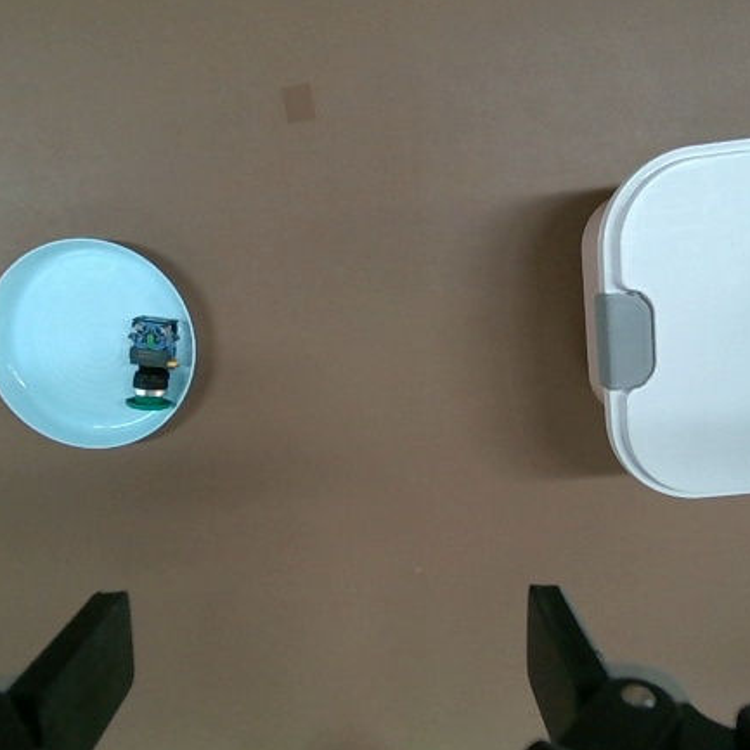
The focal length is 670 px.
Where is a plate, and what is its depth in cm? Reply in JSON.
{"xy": [64, 305], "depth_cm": 58.7}
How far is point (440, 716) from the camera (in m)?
0.66
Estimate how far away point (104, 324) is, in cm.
59.0
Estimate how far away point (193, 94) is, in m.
0.56
